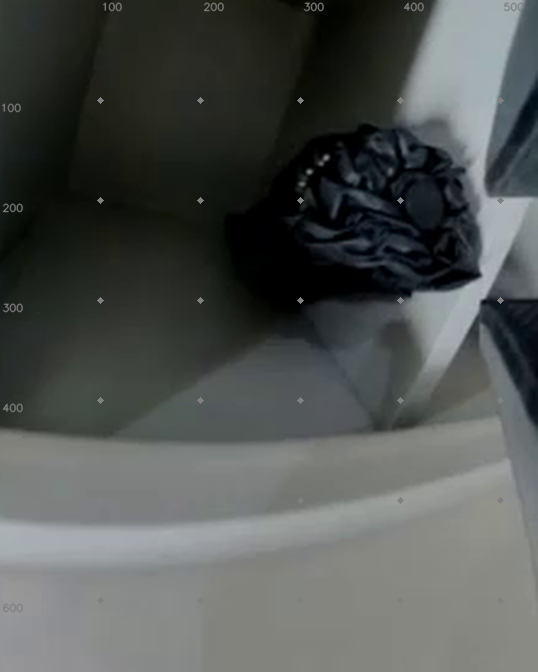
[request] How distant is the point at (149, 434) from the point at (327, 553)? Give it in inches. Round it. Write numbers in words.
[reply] Four inches
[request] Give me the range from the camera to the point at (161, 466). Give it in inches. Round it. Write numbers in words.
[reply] Four inches
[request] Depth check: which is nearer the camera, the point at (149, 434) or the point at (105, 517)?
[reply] The point at (105, 517)
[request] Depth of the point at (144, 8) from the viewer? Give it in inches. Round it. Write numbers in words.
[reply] Twelve inches
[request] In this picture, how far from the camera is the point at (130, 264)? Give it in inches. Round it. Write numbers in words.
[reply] Twelve inches
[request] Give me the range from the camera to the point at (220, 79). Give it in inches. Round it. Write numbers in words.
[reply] Fifteen inches
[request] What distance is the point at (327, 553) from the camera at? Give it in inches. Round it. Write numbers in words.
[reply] Five inches
